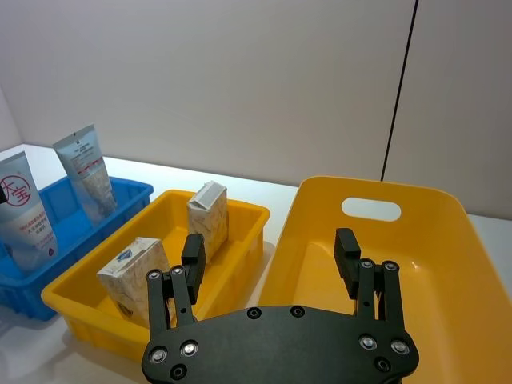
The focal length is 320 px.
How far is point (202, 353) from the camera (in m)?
0.11
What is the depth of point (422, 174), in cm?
57.7
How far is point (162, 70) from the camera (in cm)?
62.9
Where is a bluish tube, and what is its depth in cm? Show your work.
Position in the image: (86, 172)
Edge pixels: (72, 184), (106, 168)
Apparent span = √((106 − 72)² + (184 − 168)²) = 38 px
Real span ≈ 5.4 cm
Depth = focal length × real span / apparent span = 320 × 5.4 / 38 = 45.5 cm
